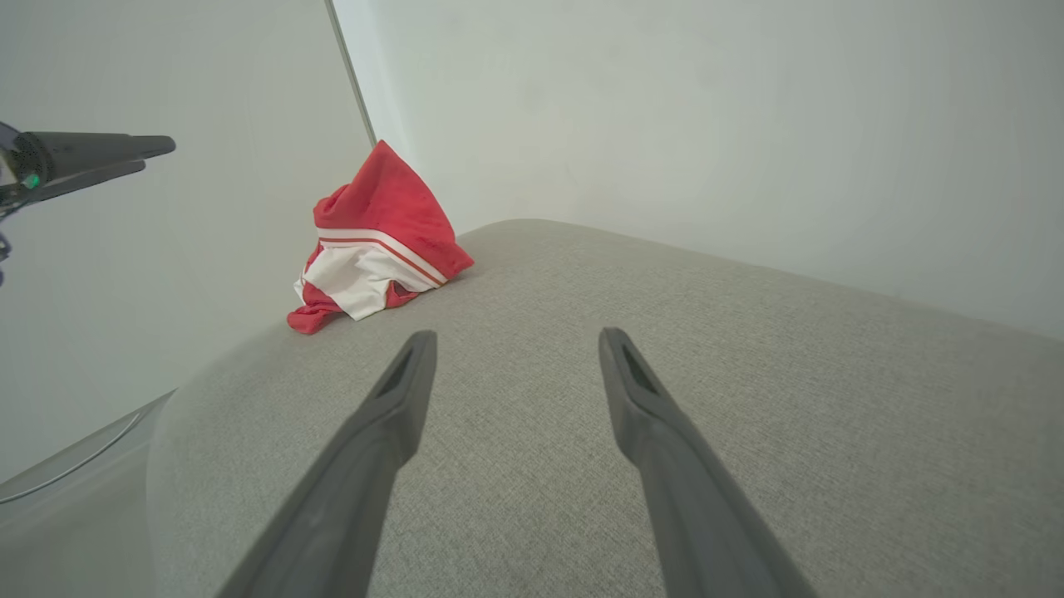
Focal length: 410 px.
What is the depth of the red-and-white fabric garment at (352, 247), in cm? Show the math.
True size ≈ 12.9 cm
Edges: (321, 200), (392, 307)
Size in pixels = √((392 − 321)² + (307 − 200)²) = 128 px
Distance from the camera = focal length × true size / size in pixels = 410 × 12.9 / 128 = 41.3 cm
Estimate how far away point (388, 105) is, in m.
0.98
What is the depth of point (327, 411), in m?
0.29
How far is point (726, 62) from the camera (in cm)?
44.0
